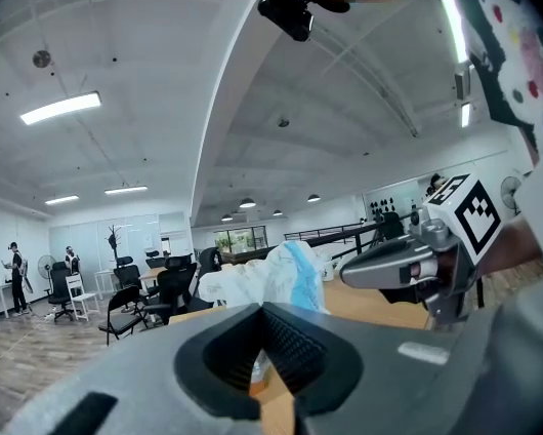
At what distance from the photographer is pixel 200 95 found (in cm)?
222.0

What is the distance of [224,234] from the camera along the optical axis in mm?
5854

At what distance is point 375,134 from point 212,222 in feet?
21.335

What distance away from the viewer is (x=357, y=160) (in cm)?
570.6

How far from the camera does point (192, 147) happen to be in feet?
11.760

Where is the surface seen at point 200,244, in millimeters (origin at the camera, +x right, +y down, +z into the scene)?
(-2725, 1027, 5498)

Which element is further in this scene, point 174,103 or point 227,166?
point 227,166

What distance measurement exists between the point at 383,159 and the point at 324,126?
3094 mm

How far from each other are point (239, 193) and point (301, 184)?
276.1cm

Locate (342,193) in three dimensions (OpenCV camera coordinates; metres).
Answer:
(2.842, -0.980, 5.967)

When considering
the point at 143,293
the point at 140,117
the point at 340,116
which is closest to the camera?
the point at 143,293

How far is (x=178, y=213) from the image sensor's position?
484.7 cm

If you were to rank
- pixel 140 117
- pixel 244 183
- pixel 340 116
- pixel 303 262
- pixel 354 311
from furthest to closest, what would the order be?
pixel 244 183
pixel 340 116
pixel 140 117
pixel 354 311
pixel 303 262

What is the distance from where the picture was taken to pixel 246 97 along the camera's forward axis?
8.157ft

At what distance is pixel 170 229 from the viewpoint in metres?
4.590

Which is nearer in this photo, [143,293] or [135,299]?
[135,299]

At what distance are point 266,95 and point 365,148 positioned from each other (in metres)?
4.211

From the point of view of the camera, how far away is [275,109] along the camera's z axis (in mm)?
2910

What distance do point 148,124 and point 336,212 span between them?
21.457 feet

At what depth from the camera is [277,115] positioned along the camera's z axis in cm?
311.5

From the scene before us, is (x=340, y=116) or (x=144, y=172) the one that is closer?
(x=340, y=116)

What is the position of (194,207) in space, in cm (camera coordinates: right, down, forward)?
(-212.3, -29.2, 396.2)

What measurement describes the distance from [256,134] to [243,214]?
11.096 feet
